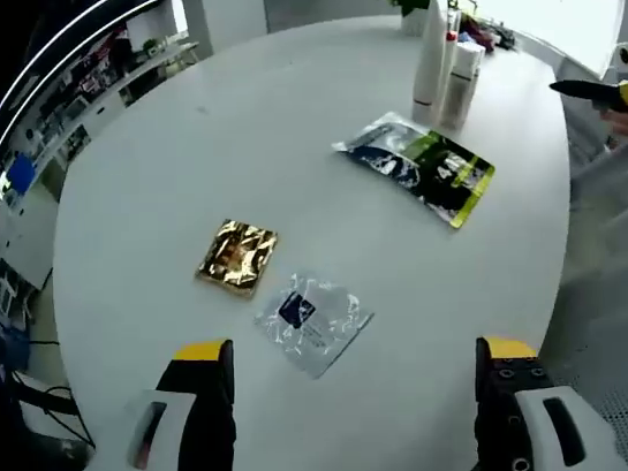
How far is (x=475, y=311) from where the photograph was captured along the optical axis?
149 millimetres

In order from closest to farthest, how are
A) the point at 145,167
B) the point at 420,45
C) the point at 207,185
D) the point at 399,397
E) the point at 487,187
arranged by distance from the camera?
the point at 399,397
the point at 487,187
the point at 207,185
the point at 145,167
the point at 420,45

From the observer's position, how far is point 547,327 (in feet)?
0.404

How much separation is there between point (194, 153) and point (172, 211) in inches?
4.06

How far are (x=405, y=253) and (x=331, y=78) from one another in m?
0.367

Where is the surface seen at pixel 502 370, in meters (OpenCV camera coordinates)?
(0.068, 0.051, 0.060)

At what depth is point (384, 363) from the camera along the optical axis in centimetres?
14.4

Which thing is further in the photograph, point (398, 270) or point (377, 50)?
point (377, 50)

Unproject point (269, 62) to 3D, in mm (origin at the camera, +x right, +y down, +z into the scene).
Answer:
(-130, -434, 499)

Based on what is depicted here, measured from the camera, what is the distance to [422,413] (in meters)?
0.119

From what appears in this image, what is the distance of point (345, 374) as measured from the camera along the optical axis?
0.144 meters

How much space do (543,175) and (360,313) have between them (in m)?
0.306

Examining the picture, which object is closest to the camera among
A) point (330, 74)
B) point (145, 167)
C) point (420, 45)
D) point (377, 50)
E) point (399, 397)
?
point (399, 397)

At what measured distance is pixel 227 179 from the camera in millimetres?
260

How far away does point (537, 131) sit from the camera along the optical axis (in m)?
0.263

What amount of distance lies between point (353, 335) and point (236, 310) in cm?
9.0

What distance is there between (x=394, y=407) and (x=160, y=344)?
0.636 ft

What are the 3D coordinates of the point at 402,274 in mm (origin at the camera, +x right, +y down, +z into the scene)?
(67, 30, 175)

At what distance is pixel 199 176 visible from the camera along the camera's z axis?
27.2 centimetres

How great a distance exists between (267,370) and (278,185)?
169 millimetres

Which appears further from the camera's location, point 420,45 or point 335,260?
point 420,45

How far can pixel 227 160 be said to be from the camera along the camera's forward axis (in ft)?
0.916
